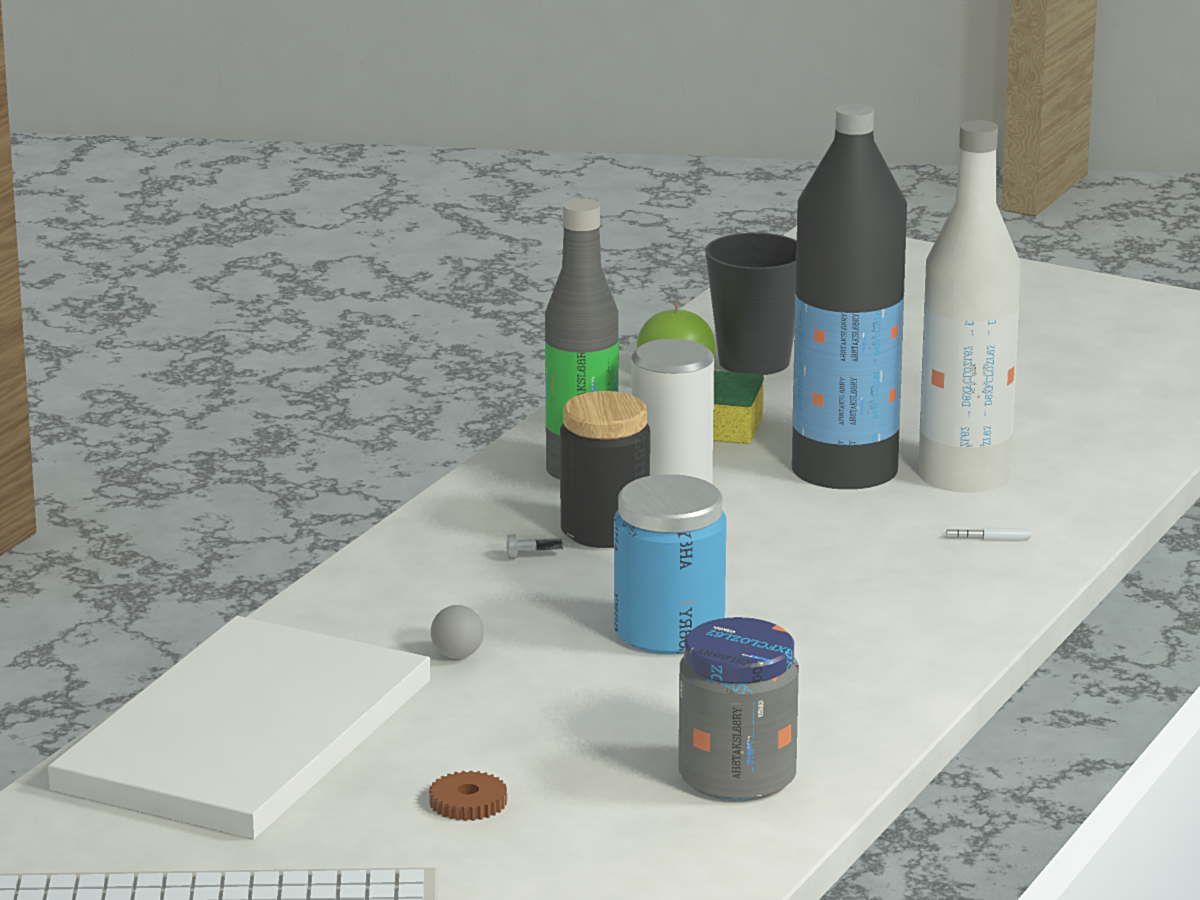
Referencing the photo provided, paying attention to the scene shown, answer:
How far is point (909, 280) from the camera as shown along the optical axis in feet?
11.472

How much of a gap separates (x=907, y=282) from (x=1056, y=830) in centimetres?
91.7

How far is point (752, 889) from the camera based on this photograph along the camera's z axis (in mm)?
2478

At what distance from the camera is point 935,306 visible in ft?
9.876

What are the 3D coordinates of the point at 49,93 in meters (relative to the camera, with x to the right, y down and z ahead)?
(-0.926, -0.600, 6.321)

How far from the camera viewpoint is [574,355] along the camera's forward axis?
119.36 inches

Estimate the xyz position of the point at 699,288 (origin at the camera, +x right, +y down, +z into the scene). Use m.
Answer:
(0.151, -0.244, 5.686)

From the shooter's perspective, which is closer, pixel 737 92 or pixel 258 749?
pixel 258 749

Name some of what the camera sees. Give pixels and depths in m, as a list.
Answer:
- jar (738, 709): 2.552 m

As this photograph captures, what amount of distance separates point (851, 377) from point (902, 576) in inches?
7.63

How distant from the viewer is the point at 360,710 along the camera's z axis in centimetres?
266.7

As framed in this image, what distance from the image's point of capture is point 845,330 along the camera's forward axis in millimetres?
3008

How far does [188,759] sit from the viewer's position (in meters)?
2.601

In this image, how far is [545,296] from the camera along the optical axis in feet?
18.557

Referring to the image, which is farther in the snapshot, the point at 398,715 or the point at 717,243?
the point at 717,243

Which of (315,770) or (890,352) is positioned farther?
(890,352)

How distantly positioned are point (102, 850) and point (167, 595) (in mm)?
2201

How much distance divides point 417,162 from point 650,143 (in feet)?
1.274
